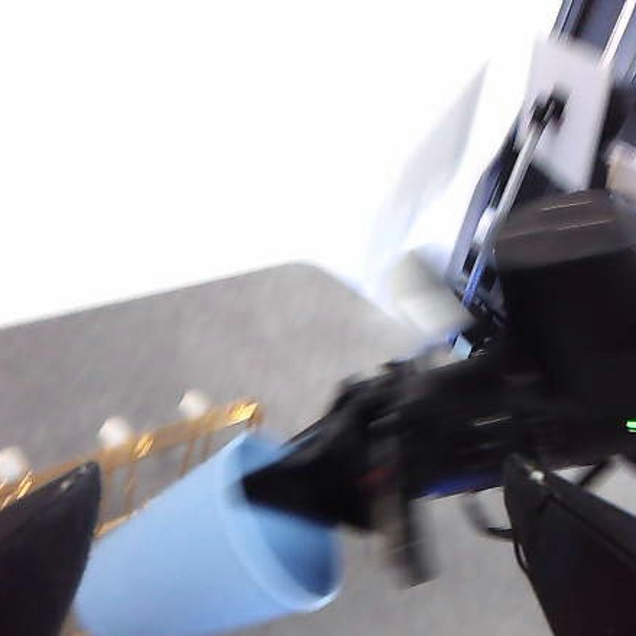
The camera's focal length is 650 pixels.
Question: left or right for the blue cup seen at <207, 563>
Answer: Hmm, left.

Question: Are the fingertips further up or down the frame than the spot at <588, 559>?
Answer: The fingertips are further up in the frame.

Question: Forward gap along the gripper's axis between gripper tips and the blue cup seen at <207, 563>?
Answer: I'd say 125 millimeters.

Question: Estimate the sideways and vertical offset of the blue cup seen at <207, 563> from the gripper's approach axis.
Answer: The gripper should go 42 millimeters left and 120 millimeters down.

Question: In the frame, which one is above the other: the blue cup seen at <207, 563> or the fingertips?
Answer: In the frame, the fingertips are above the blue cup seen at <207, 563>.

